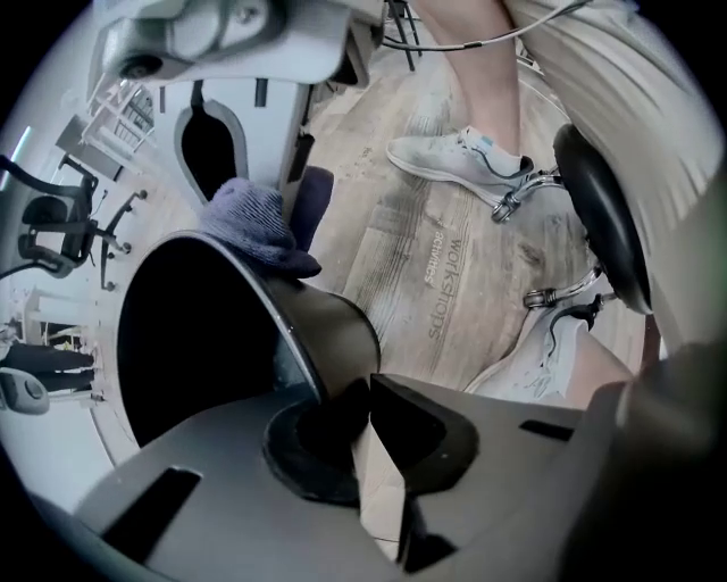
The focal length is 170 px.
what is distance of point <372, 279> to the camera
Roughly 30.8cm from the viewpoint.
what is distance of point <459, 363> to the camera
Roughly 26.9cm from the viewpoint.
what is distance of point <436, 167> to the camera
Roughly 30.1cm from the viewpoint.
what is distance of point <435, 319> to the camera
Roughly 28.5cm from the viewpoint.
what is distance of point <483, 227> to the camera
Roughly 30.2cm from the viewpoint.
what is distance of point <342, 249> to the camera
Roughly 32.3cm from the viewpoint.
